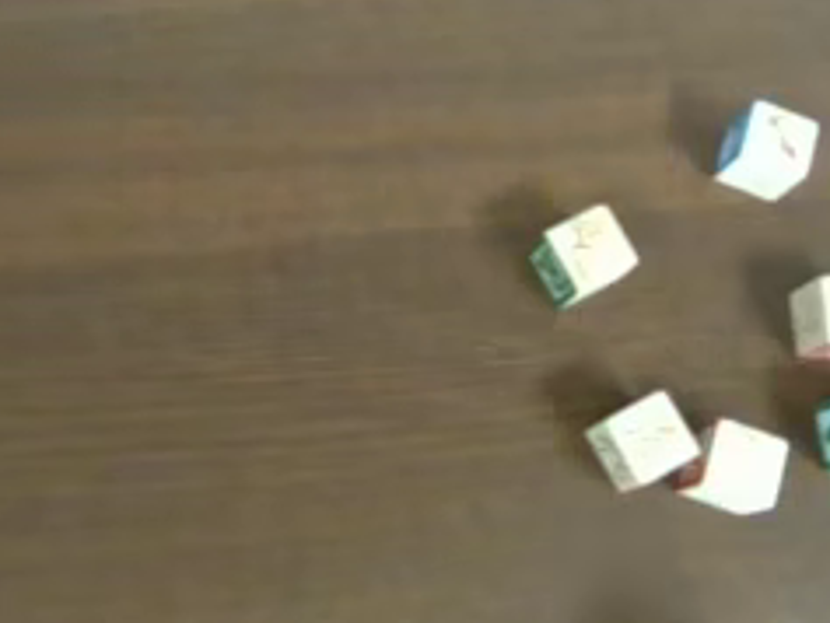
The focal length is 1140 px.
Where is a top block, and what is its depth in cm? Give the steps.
Position in the image: (768, 145)
Edge pixels: (750, 194), (784, 110)
Size in pixels = sqrt((784 - 750)^2 + (194 - 110)^2) = 91 px
Physical size: about 4.0 cm
Distance from the camera = focal length * physical size / size in pixels = 1140 * 4.0 / 91 = 50.1 cm
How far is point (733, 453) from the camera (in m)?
0.47
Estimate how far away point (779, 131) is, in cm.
50.7
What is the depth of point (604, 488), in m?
0.49
